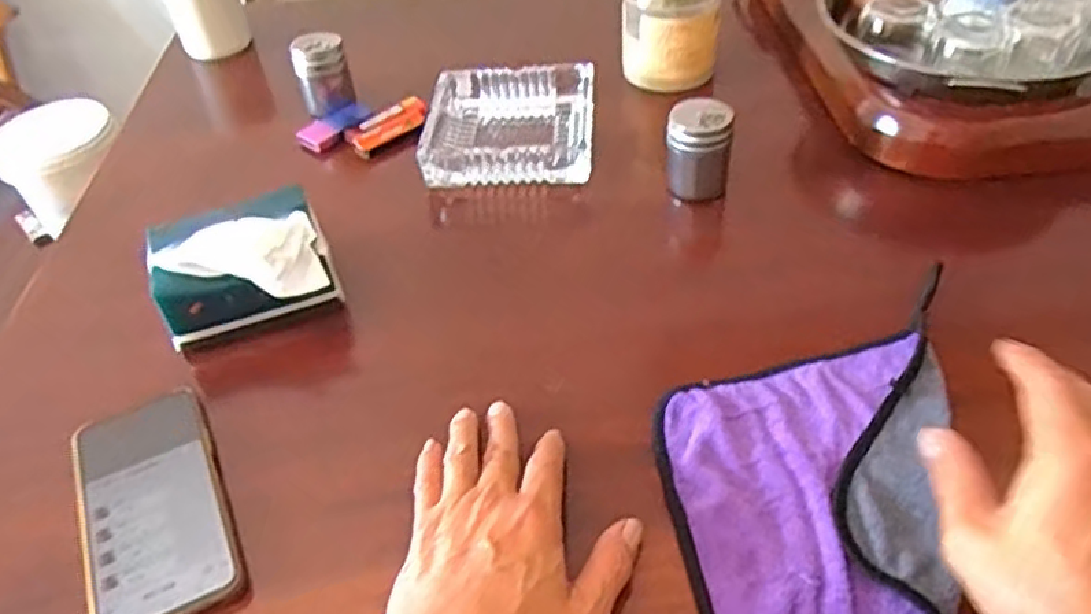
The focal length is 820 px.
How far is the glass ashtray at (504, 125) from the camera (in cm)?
76.2
